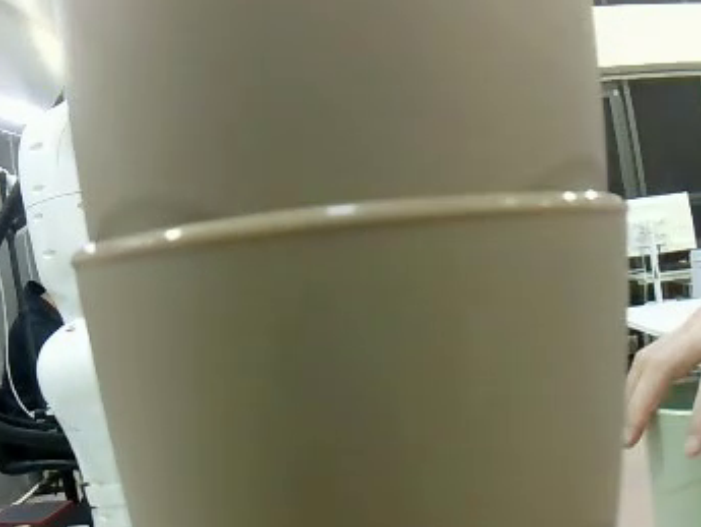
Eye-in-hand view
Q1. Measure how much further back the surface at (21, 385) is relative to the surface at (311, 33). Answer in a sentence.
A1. The surface at (21, 385) is 2.682 m farther back.

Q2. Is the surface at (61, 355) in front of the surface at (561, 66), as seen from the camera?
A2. No

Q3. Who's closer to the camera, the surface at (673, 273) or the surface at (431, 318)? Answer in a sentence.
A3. The surface at (431, 318) is in front.

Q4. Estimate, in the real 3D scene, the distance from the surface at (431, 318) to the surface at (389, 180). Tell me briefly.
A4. Straight line: 0.013 m.

